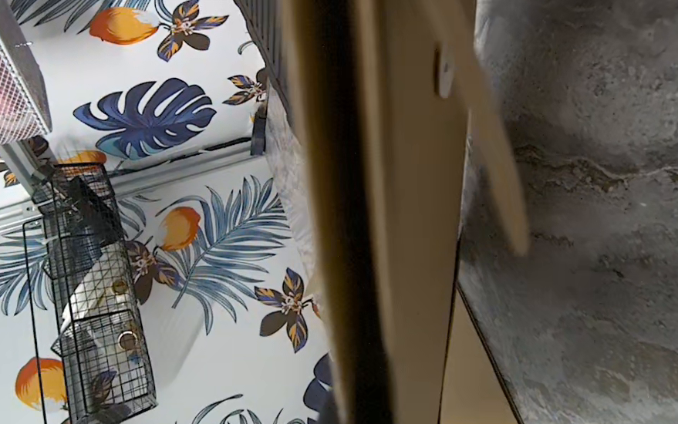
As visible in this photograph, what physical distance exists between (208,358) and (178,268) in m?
0.160

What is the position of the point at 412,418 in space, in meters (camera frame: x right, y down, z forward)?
(0.014, 0.034, 0.102)

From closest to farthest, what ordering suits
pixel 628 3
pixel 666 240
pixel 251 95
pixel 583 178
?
pixel 628 3 → pixel 666 240 → pixel 583 178 → pixel 251 95

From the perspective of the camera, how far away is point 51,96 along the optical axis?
2.480ft

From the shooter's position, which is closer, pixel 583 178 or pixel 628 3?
pixel 628 3

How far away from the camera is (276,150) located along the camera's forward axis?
91.6 centimetres

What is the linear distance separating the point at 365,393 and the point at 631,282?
0.223 meters

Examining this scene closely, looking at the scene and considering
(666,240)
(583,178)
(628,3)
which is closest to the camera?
(628,3)

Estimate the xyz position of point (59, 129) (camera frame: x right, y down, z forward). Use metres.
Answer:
(-0.439, -0.128, 0.826)

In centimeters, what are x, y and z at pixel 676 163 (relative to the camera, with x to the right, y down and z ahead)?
(14.4, -2.0, 21.5)

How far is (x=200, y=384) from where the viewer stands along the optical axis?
3.052 feet

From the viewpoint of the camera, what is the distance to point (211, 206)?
1041mm

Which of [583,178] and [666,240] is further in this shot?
[583,178]

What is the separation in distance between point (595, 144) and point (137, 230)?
0.903 metres

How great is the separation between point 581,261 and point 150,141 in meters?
0.838

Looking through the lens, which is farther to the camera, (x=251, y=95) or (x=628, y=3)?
(x=251, y=95)

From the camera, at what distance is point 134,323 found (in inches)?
32.04

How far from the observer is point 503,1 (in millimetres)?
281

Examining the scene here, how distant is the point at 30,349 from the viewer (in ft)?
2.943

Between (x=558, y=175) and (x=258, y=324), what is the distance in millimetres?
773

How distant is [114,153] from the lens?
943 millimetres

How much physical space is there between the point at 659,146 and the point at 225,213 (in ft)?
2.952

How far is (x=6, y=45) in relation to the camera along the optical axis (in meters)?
0.479
